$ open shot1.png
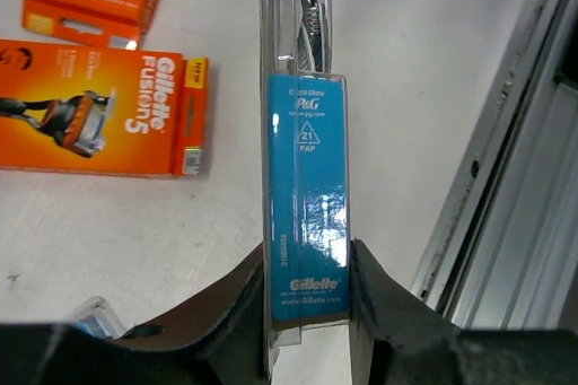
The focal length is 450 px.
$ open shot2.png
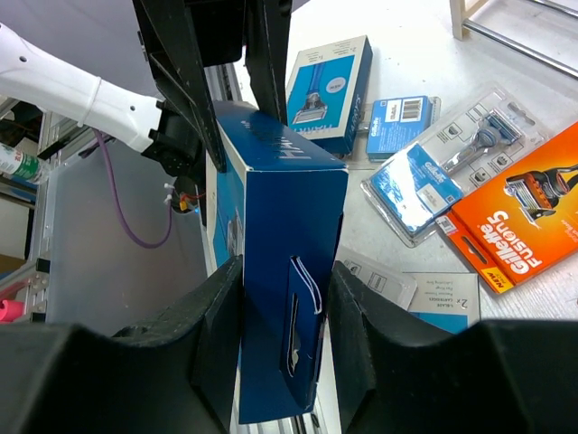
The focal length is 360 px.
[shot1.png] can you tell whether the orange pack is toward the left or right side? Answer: left
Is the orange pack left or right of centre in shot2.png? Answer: right
